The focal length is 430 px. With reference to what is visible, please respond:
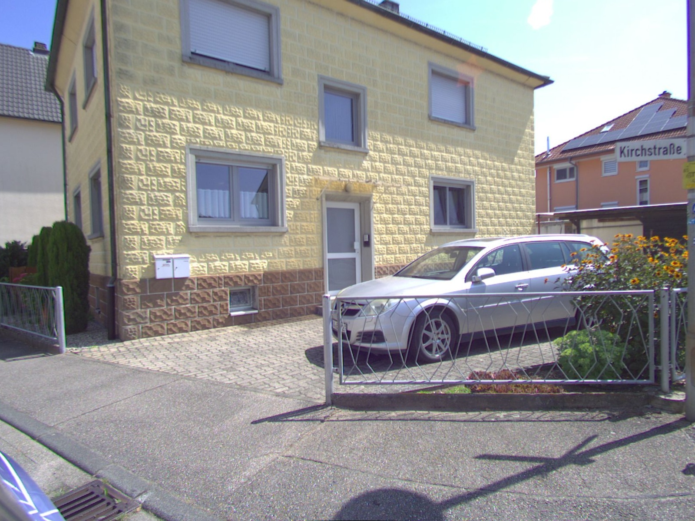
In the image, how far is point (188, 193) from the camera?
759 cm

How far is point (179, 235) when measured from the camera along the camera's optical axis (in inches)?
295

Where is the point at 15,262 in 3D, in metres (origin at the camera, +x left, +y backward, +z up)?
(9.72, -12.96, -0.06)

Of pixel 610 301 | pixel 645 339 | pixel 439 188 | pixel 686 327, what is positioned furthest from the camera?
pixel 439 188

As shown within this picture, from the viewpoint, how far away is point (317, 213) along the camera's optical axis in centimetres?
912

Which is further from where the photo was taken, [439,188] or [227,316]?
[439,188]

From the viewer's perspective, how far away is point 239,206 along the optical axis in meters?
8.37

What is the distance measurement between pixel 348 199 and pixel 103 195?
15.8 ft

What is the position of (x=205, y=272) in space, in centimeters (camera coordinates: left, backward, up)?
(251, -775, -20)

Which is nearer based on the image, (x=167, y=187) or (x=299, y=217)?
(x=167, y=187)

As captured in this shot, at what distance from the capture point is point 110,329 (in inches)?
305

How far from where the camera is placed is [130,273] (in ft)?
23.0

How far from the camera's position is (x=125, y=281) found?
6978 mm

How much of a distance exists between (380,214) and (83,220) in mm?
7318

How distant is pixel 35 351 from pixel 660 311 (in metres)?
8.36

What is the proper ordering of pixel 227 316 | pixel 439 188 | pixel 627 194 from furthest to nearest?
pixel 627 194
pixel 439 188
pixel 227 316

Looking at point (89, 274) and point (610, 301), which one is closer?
point (610, 301)

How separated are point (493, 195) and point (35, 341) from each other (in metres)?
11.5

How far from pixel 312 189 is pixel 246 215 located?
4.80ft

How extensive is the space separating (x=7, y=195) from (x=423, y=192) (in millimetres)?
15518

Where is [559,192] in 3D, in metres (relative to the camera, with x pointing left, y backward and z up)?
(-14.46, -29.21, 4.54)

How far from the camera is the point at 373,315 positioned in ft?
16.5

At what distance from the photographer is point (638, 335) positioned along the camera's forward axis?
13.9 ft
